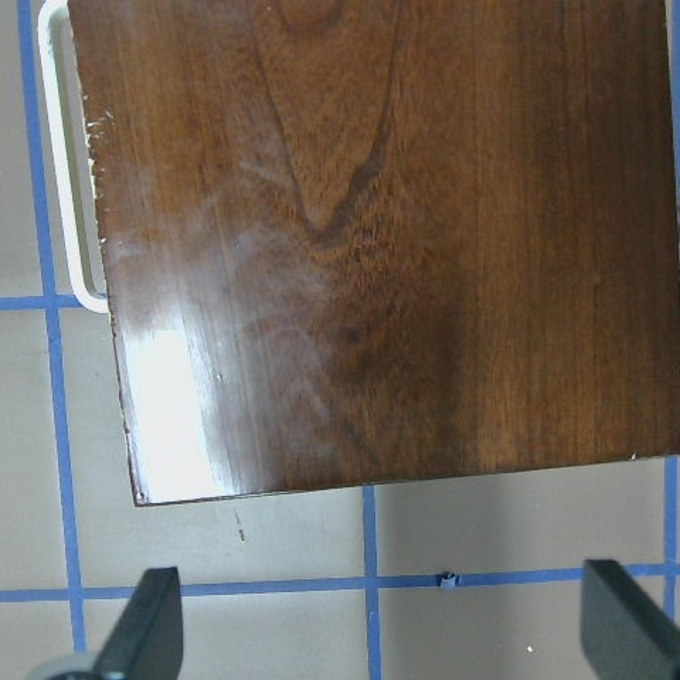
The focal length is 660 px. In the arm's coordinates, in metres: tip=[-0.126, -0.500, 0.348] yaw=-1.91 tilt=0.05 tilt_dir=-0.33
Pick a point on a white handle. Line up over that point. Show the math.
White handle: at (58, 119)
Going straight down, the gripper lands at: (355, 447)
Offset right in the picture ≈ -0.150 m
Offset up in the picture ≈ 0.167 m
Picture right, in the arm's axes = (cos(yaw), sin(yaw)) = (cos(-1.91), sin(-1.91)) = (-0.333, -0.943)
Picture up, in the arm's axes = (-sin(yaw), cos(yaw)) = (0.943, -0.333)
Move = offset right · picture right + offset up · picture up = -0.150 · (-0.333, -0.943) + 0.167 · (0.943, -0.333) = (0.207, 0.086) m
Target = tip + move = (-0.126, -0.500) + (0.207, 0.086) = (0.081, -0.414) m
Distance to move = √(0.207² + 0.086²) = 0.224 m
Already lined up (within 0.02 m)? 0.224 ≥ 0.02, so no
